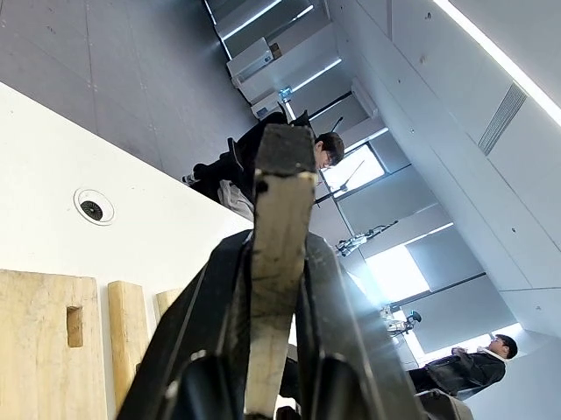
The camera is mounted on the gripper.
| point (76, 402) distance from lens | 22 centimetres |
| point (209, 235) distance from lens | 59 centimetres |
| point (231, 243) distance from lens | 8 centimetres |
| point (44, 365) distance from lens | 21 centimetres |
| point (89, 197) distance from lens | 35 centimetres |
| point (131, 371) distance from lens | 28 centimetres |
